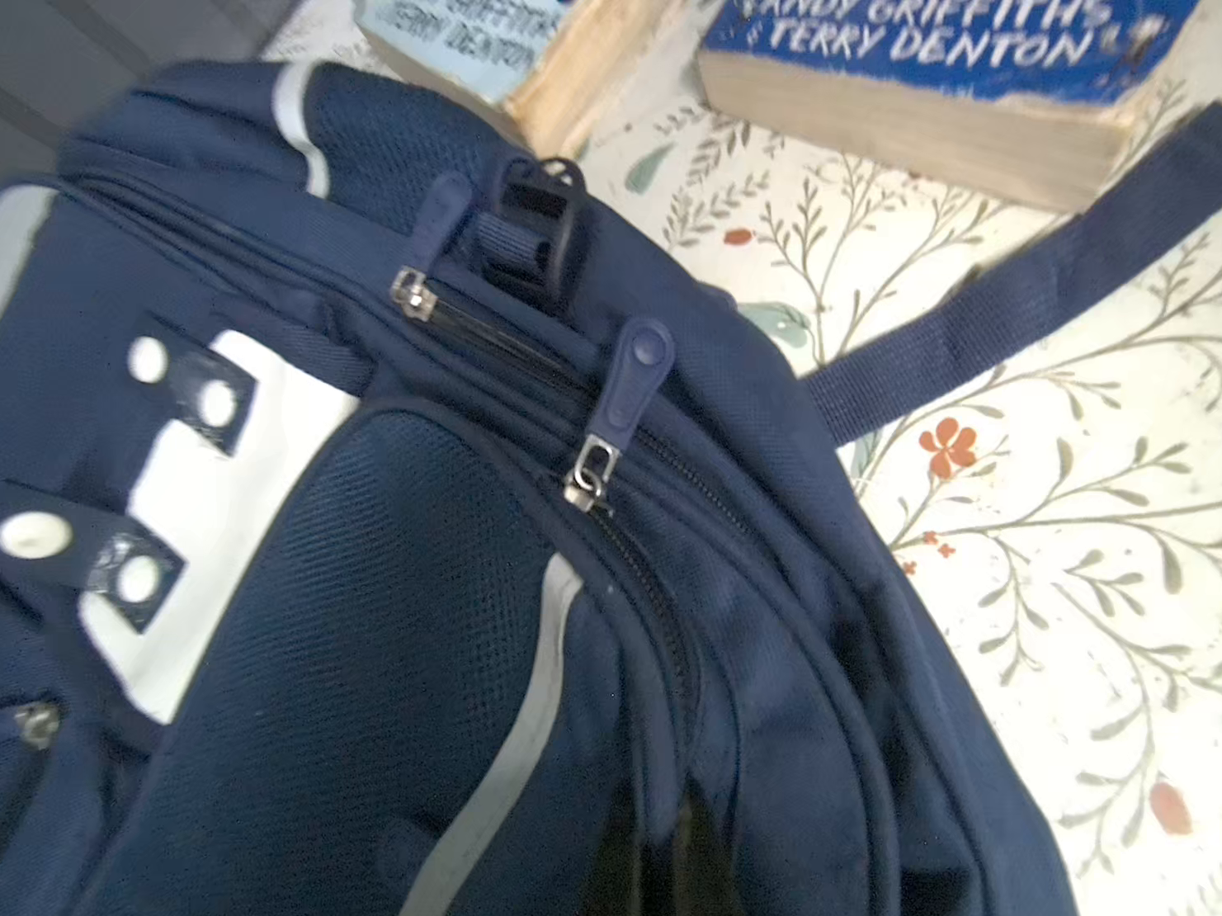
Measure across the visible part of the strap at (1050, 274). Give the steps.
Actual size ≈ 2.3 cm
Edge pixels: (1030, 244), (1078, 315)
Size in the image = √((1078 - 1030)² + (315 - 244)²) = 86 px
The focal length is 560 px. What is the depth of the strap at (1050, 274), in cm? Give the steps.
Depth = focal length × actual size / size in the image = 560 × 2.3 / 86 = 15.0 cm
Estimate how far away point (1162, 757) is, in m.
0.132
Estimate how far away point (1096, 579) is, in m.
0.143
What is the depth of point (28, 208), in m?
0.203
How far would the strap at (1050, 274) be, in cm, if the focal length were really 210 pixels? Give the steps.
Depth = focal length × actual size / size in the image = 210 × 2.3 / 86 = 5.6 cm
